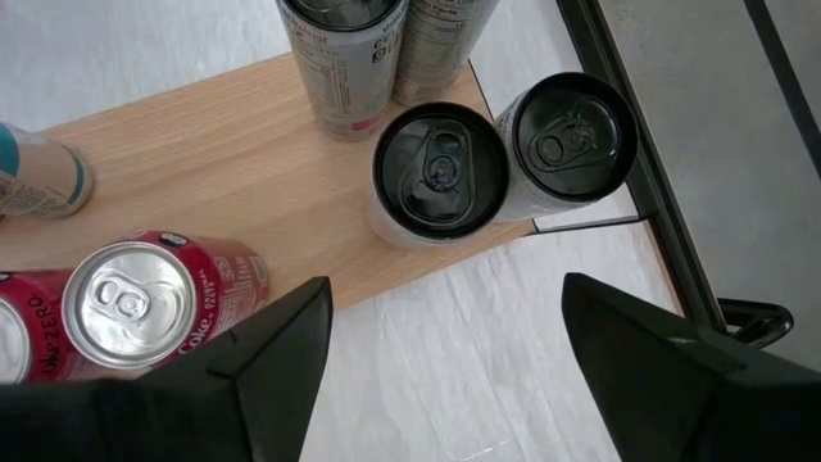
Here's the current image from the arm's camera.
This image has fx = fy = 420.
Tell the distance of the fingers tips to the silver can located at [46, 181]. (Unit: centimeters)
~26.8 cm.
Tell the distance of the fingers tips to the black-topped can located at [440, 175]. (Unit: centimeters)
~6.4 cm.
